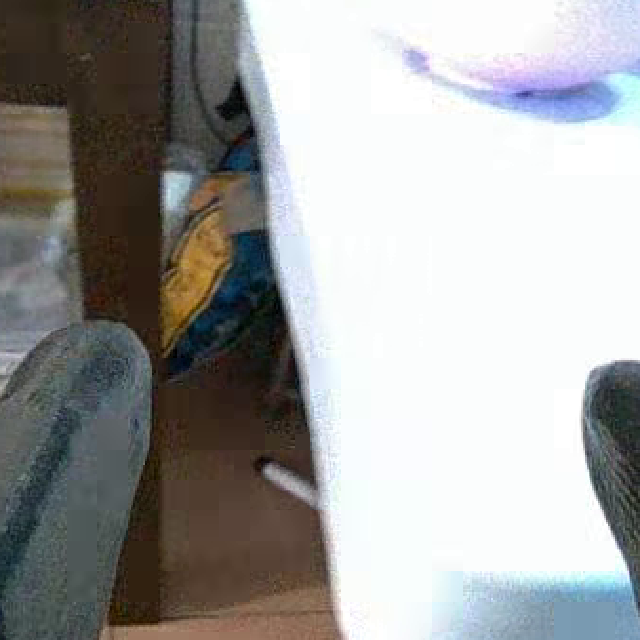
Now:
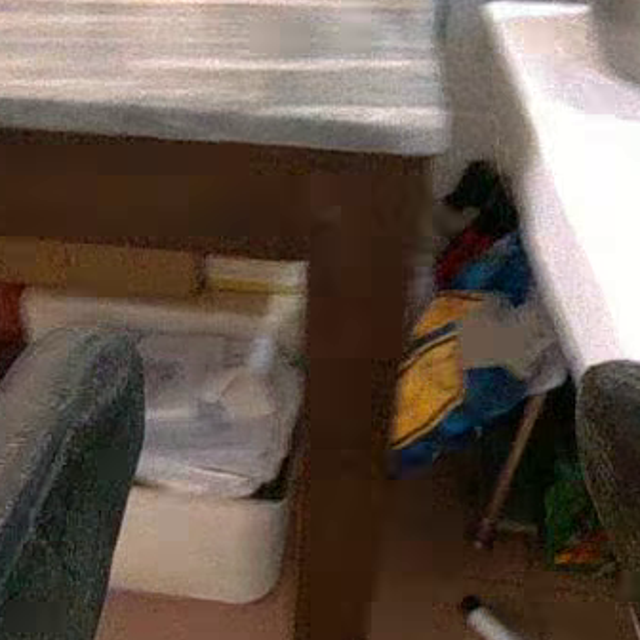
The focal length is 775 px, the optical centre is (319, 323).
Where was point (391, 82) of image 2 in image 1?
out of view
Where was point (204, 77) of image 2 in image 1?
out of view
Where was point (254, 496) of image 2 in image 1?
hidden
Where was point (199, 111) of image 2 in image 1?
out of view
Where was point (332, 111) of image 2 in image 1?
out of view
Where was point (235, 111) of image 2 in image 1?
out of view
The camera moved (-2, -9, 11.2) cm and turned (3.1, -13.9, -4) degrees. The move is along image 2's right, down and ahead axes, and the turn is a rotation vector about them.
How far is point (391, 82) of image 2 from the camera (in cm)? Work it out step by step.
In image 1: out of view, so can't triangulate
Depth by eye ≈ 38.5 cm
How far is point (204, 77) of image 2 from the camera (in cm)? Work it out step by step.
In image 1: out of view, so can't triangulate
Depth by eye ≈ 38.3 cm
